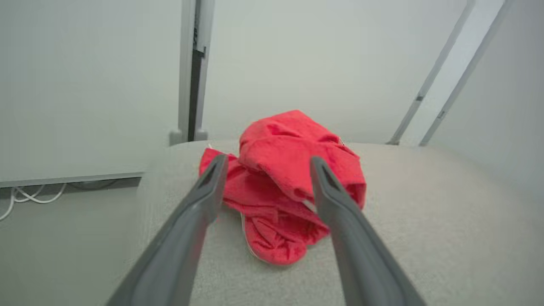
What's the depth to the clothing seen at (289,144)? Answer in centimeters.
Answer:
19.3 cm.
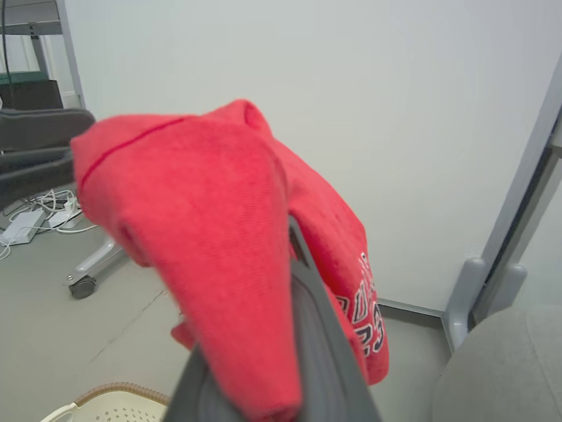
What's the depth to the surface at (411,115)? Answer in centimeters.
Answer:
52.7 cm.
